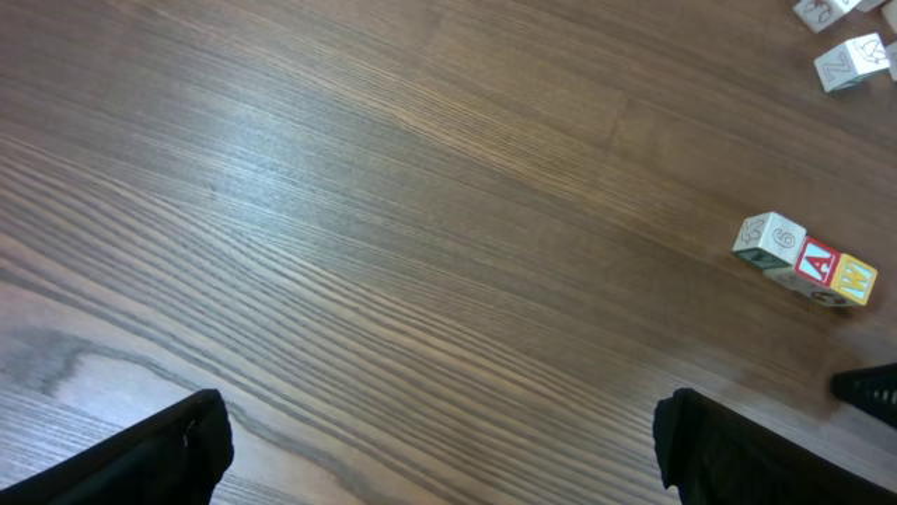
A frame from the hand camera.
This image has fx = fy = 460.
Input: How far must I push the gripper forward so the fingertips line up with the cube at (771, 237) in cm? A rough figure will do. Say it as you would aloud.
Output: twenty-three centimetres
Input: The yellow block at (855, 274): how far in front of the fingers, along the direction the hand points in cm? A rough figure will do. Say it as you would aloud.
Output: twenty-two centimetres
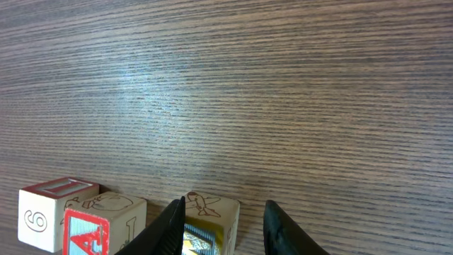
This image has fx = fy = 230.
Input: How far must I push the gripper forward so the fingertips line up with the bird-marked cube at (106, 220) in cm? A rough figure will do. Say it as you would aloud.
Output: one centimetre
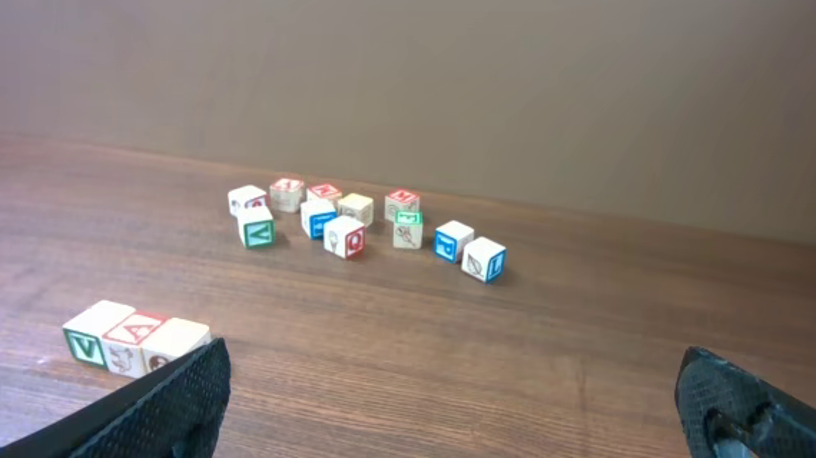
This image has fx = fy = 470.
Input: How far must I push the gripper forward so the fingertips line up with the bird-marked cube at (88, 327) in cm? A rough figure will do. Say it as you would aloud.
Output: seventeen centimetres
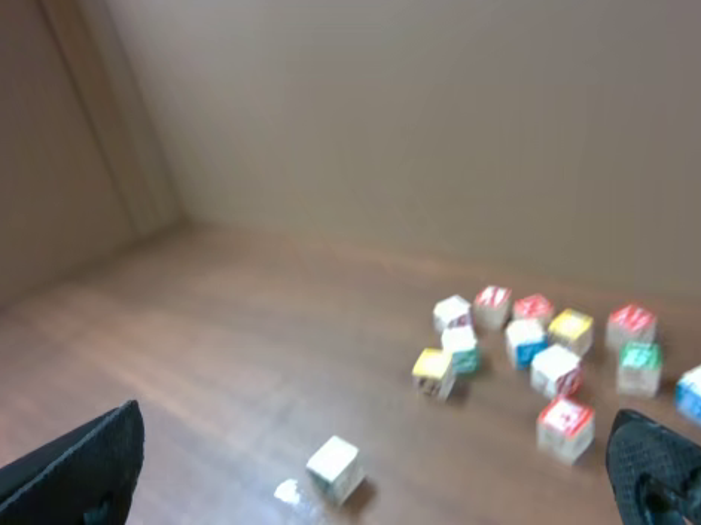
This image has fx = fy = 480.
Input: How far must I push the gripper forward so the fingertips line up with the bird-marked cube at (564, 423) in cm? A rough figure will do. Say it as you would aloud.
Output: twenty-one centimetres
